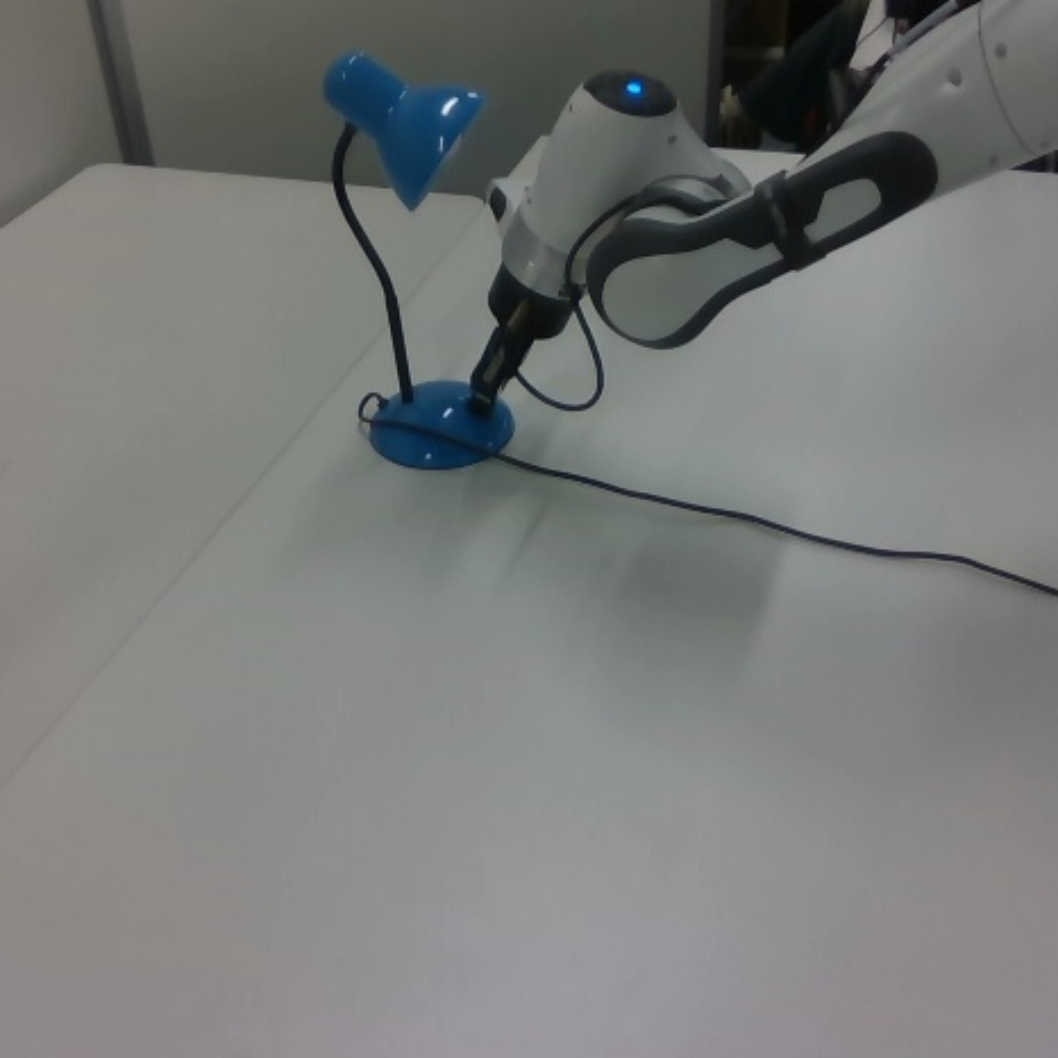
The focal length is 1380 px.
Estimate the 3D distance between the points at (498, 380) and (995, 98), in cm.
46.3
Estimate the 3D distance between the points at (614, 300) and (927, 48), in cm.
26.7
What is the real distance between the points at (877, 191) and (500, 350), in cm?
38.0
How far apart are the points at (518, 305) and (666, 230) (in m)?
0.203
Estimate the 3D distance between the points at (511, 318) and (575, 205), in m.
0.135
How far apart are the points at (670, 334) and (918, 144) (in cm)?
21.4
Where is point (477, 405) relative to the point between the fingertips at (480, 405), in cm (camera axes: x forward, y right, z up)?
-1.6, -0.2, -0.1
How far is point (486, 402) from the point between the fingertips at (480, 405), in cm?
2.6
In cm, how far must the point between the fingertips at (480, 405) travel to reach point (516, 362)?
8.8
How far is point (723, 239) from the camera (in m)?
0.968
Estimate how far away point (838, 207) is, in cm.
93.2
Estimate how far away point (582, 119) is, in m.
1.038
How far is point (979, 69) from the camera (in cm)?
88.8
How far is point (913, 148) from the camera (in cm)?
90.7
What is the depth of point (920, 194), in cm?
92.0
